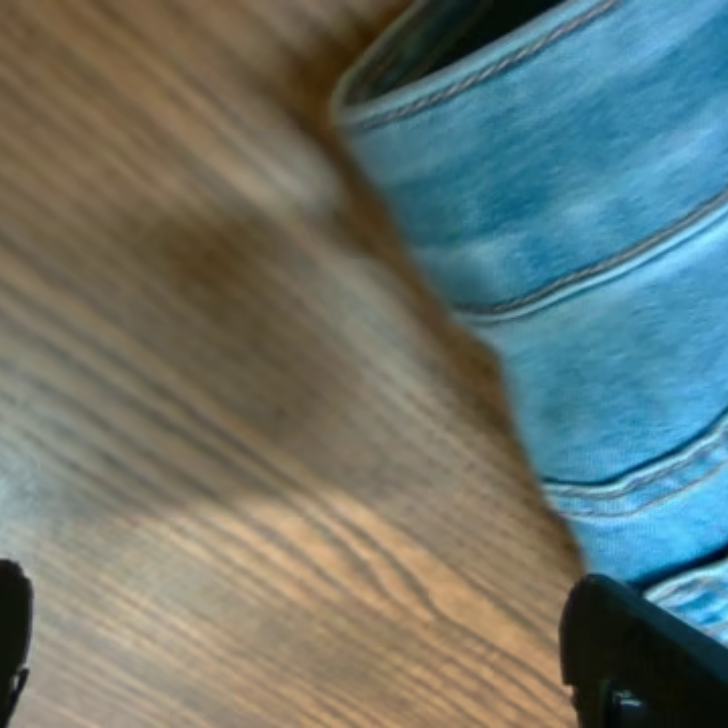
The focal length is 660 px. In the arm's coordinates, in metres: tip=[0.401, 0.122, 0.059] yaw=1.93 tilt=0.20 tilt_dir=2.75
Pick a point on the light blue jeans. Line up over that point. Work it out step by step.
Light blue jeans: pixel (656, 162)
Where the gripper would land: (260, 422)
Gap right in the picture ≈ 0.051 m
Gap up in the picture ≈ 0.061 m
Picture right, in the arm's axes = (cos(yaw), sin(yaw)) = (cos(1.93), sin(1.93)) = (-0.352, 0.936)
Picture up, in the arm's axes = (-sin(yaw), cos(yaw)) = (-0.936, -0.352)
Move = gap right · picture right + gap up · picture up = 0.051 · (-0.352, 0.936) + 0.061 · (-0.936, -0.352) = (-0.075, 0.026) m
Target = tip + move = (0.401, 0.122) + (-0.075, 0.026) = (0.326, 0.148) m
Length of the move = √((-0.075)² + 0.026²) = 0.079 m
Already lined up (within 0.02 m)? 0.079 ≥ 0.02, so no
